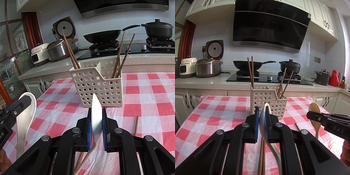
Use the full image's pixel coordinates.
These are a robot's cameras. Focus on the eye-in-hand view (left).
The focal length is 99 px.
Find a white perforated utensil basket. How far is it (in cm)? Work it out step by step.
Position in the image: (97, 87)
Edges: (74, 84), (122, 81)
Apparent span = sqrt((122 - 74)^2 + (84 - 81)^2) = 48 px
Physical span ≈ 14.4 cm
Depth = focal length * physical span / apparent span = 99 * 14.4 / 48 = 29.7 cm
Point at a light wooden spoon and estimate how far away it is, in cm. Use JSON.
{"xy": [96, 116], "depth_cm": 9.9}
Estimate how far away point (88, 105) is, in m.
0.340
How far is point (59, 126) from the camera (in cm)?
29.2
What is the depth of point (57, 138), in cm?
7.3
